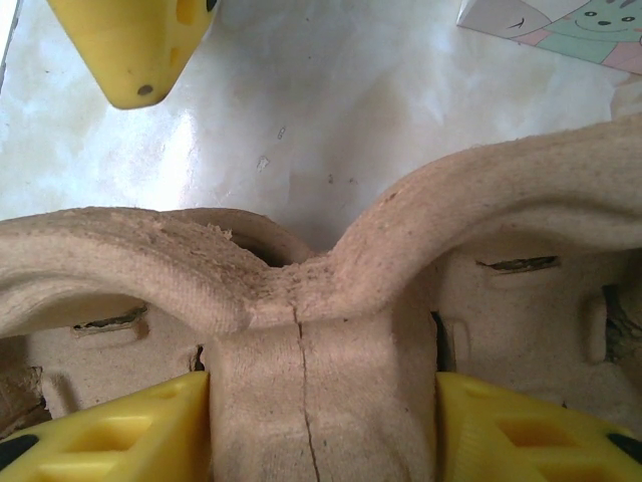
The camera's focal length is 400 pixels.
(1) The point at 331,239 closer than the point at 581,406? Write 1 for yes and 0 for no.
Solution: 0
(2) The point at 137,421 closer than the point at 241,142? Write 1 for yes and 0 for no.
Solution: 1
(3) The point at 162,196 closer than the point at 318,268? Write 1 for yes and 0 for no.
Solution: 0
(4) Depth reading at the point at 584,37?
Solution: 15.7 cm.
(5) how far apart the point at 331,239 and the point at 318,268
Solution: 10.4 cm.
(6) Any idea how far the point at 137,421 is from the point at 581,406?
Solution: 11.3 cm.
